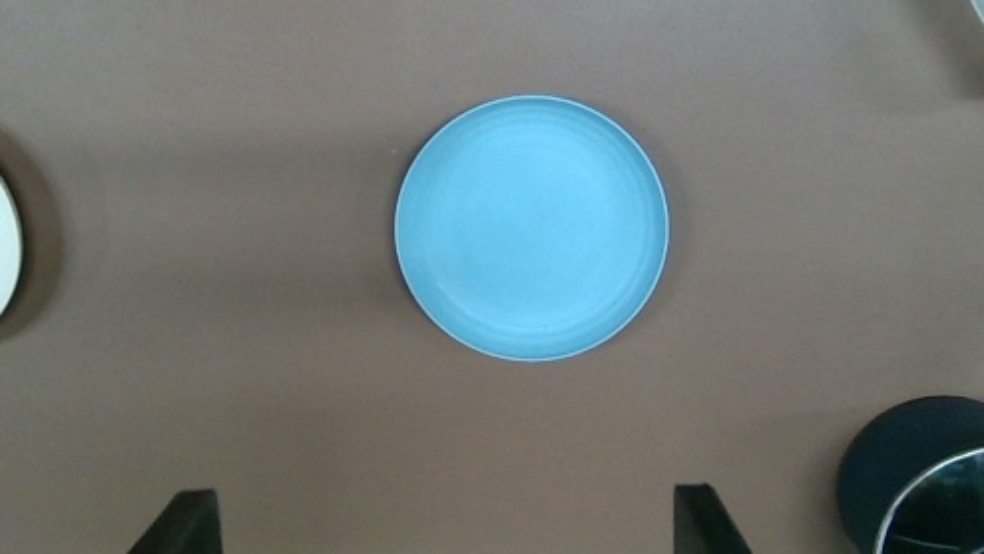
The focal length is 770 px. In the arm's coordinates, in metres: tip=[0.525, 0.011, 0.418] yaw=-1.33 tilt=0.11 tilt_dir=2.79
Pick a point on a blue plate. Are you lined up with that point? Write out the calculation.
Blue plate: at (532, 212)
Spot straight below the gripper: (516, 179)
Gap right in the picture ≈ 0.012 m
Gap up in the picture ≈ -0.024 m
Picture right, in the arm's axes = (cos(yaw), sin(yaw)) = (cos(-1.33), sin(-1.33)) = (0.238, -0.971)
Picture up, in the arm's axes = (-sin(yaw), cos(yaw)) = (0.971, 0.238)
Move = gap right × picture right + gap up × picture up = 0.012 × (0.238, -0.971) + (-0.024) × (0.971, 0.238) = (-0.020, -0.017) m
Target = tip + move = (0.525, 0.011) + (-0.020, -0.017) = (0.505, -0.006) m
Distance to move = √((-0.020)² + (-0.017)²) = 0.026 m
Lined up (within 0.02 m)? 0.026 ≥ 0.02, so no
